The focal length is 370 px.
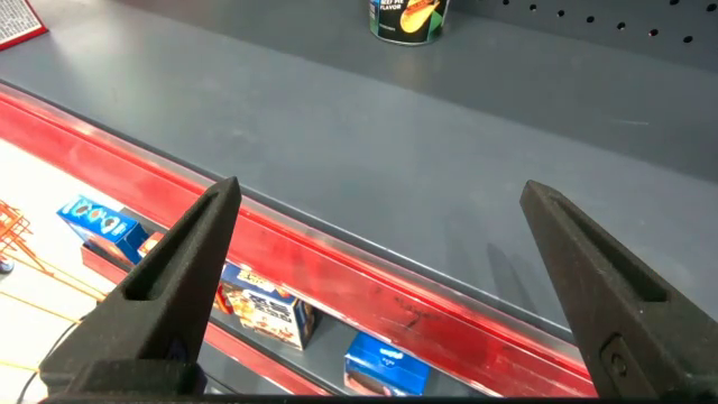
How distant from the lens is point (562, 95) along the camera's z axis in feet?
0.957

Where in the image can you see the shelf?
(392,112)

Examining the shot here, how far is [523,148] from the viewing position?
0.256 meters

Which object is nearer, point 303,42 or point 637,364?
point 637,364

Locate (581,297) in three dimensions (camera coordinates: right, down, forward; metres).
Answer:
(0.055, 0.024, 0.090)

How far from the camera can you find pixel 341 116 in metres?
0.278

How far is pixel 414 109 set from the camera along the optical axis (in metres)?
0.282

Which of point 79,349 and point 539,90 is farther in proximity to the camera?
point 539,90

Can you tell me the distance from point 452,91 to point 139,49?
0.285 metres

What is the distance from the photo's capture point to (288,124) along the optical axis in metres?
0.273

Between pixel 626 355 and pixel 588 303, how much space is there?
15 millimetres

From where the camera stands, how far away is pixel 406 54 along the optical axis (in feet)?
1.080

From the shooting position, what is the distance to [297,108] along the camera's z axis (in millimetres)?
283

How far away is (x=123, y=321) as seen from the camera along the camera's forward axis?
70mm

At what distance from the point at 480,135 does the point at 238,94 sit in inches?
7.53

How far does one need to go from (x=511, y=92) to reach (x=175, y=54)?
295 millimetres

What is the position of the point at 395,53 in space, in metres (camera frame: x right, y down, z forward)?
(0.034, -0.133, 0.330)

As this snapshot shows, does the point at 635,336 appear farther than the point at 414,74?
No
